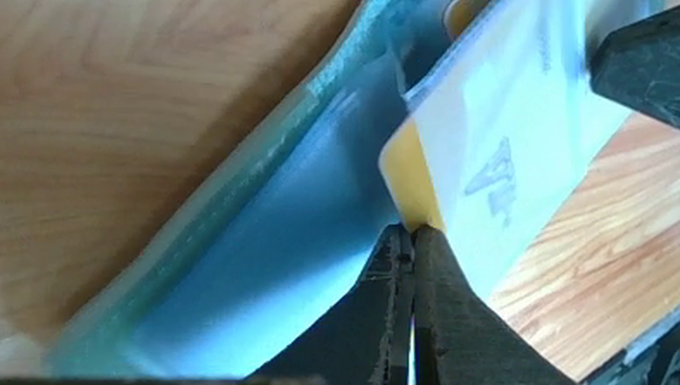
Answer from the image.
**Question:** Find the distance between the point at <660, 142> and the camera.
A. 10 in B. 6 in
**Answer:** A. 10 in

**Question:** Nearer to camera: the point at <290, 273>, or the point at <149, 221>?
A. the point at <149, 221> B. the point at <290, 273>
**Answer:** A. the point at <149, 221>

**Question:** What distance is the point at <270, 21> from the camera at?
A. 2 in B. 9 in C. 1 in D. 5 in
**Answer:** D. 5 in

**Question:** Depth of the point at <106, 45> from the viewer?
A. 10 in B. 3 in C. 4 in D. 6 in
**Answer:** C. 4 in

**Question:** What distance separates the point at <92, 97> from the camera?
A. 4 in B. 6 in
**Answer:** A. 4 in

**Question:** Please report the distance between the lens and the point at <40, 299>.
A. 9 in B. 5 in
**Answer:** B. 5 in

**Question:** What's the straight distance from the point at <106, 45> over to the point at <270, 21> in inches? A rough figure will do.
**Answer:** 1 in

